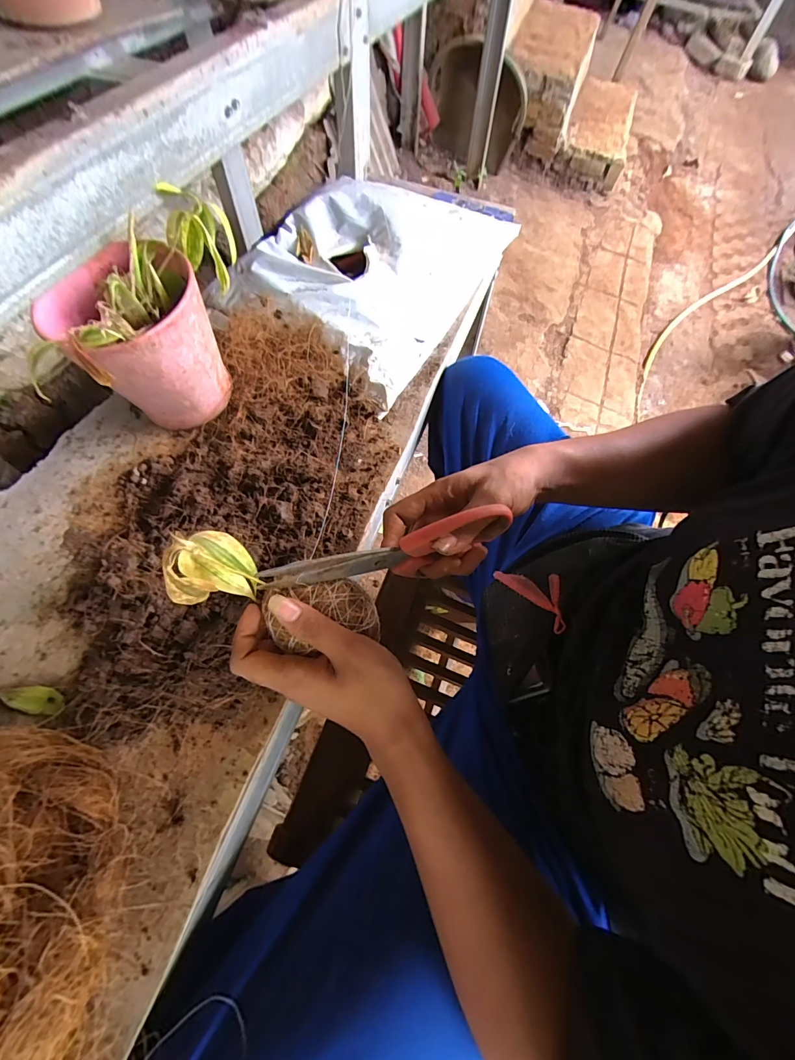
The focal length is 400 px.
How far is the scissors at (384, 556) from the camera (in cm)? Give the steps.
Opposite edges: (264, 588), (511, 514)
Actual span across the line of sight ≈ 19.0 cm
Apparent span = sqrt((511 - 264)^2 + (588 - 514)^2) = 258 px
Distance = focal length * actual span / apparent span = 400 * 19.0 / 258 = 29.5 cm
